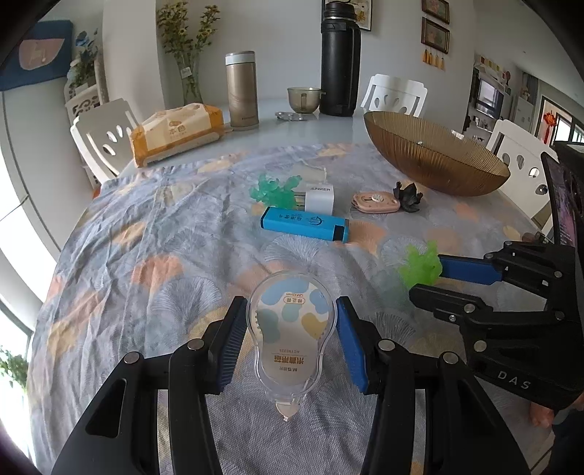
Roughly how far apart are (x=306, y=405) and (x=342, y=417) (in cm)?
2.2

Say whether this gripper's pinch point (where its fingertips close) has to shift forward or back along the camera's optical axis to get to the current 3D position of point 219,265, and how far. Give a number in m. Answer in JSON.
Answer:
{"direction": "forward", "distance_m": 0.047}

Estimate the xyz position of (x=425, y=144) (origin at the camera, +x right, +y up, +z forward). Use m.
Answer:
(0.282, 0.207, 0.372)

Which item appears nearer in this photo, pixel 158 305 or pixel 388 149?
pixel 158 305

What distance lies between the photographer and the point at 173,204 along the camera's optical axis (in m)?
0.243

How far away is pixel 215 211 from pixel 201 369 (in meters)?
0.188

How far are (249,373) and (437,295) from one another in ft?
0.407

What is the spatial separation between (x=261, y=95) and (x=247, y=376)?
1.077 meters

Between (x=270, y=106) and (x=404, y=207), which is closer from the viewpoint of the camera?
(x=404, y=207)

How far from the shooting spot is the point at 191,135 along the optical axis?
0.370 metres

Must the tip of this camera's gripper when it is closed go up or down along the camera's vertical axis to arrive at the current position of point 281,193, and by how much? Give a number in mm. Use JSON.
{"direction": "up", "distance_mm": 82}

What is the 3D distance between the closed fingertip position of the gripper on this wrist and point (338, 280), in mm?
54

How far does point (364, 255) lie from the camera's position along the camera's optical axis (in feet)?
0.614

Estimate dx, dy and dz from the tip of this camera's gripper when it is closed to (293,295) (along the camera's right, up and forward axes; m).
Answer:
(0.002, 0.009, -0.018)

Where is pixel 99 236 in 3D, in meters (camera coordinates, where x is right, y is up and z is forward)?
(-0.234, 0.009, 0.203)

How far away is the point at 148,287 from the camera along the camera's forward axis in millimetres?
159

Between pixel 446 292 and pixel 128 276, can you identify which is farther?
pixel 128 276

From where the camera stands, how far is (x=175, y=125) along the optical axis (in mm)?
347

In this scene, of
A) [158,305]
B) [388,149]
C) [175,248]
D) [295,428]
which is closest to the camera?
[295,428]

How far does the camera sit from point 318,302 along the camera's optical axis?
111mm

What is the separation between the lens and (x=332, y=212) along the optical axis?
23.1 cm

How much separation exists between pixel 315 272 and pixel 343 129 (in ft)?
1.422

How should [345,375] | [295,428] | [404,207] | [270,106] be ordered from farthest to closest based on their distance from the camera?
[270,106]
[404,207]
[345,375]
[295,428]

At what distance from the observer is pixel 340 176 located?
0.951 feet

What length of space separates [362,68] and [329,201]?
1122 millimetres

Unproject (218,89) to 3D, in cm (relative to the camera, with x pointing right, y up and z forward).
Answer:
(-31.2, 67.8, 78.1)

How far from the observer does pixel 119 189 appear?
286 mm
